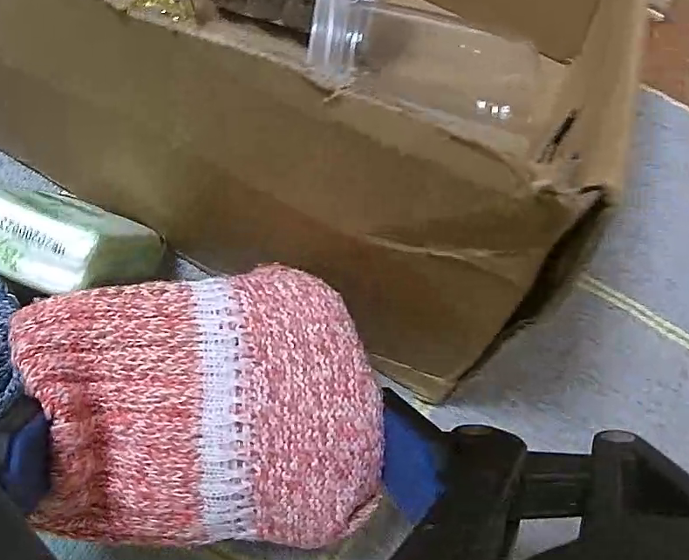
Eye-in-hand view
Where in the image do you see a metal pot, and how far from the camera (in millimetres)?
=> I'd need a view that shows the metal pot, and this one doesn't.
I want to know how far the point at [665, 249] is from the camera. Use millimetres.
=> 265 millimetres.
The pink knitted sock roll @ [193, 389] and the point at [337, 201]: how much farther off is the second one? Use millimetres.
=> 29 millimetres.
What's the depth to the point at [99, 492]? Use millimetres.
=> 112 millimetres.
Judging by depth only, is the green tissue pack nearer to the viewer than the point at [179, 378]? Write 1 for yes and 0 for no.
=> 0
